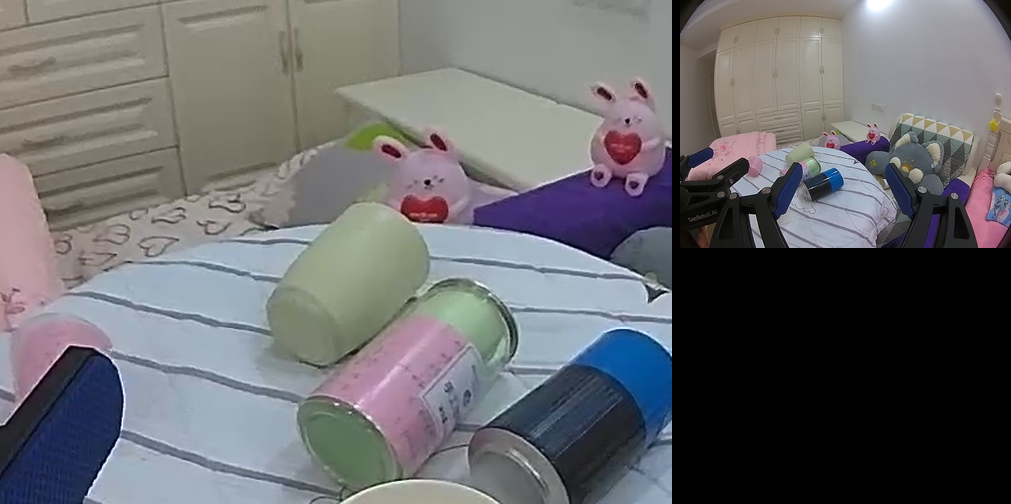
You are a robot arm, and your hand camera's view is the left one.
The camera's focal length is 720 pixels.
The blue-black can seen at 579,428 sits 12.2 inches from the camera.
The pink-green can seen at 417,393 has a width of 2.6 inches.
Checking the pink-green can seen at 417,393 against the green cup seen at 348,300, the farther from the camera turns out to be the green cup.
